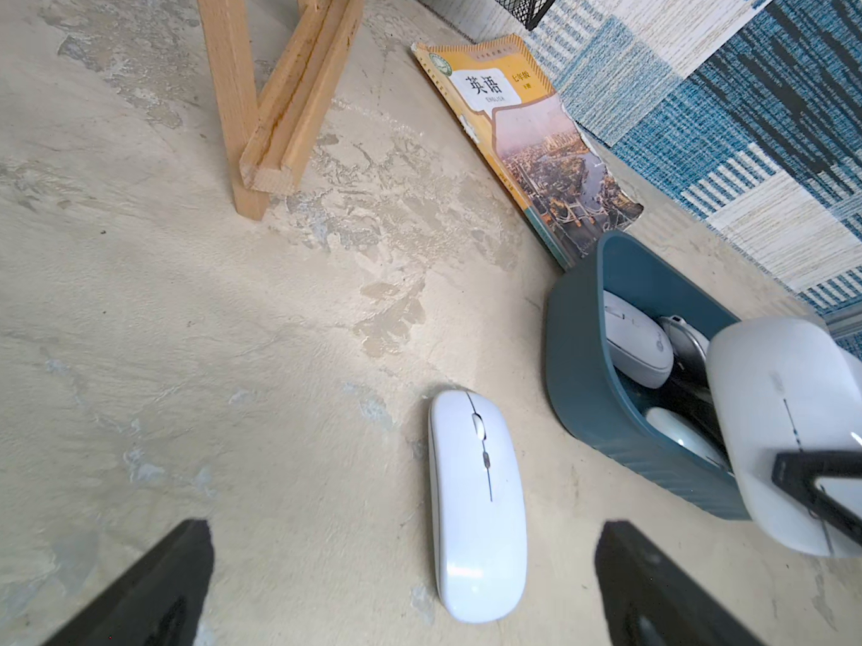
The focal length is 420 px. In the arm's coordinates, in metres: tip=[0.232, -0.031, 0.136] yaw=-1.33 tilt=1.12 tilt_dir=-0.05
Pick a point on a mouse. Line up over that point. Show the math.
Mouse: at (478, 506)
Where the gripper would land: (269, 563)
Offset right in the image ≈ 0.094 m
Offset up in the image ≈ 0.024 m
Image right, in the arm's axes = (cos(yaw), sin(yaw)) = (cos(-1.33), sin(-1.33)) = (0.238, -0.971)
Image up, in the arm's axes = (-sin(yaw), cos(yaw)) = (0.971, 0.238)
Move = offset right × image right + offset up × image up = 0.094 × (0.238, -0.971) + 0.024 × (0.971, 0.238) = (0.046, -0.086) m
Goal = tip + move = (0.232, -0.031) + (0.046, -0.086) = (0.278, -0.117) m
Length of the move = √(0.046² + (-0.086)²) = 0.098 m
Lined up to begin with (within 0.02 m)? 0.098 ≥ 0.02, so no
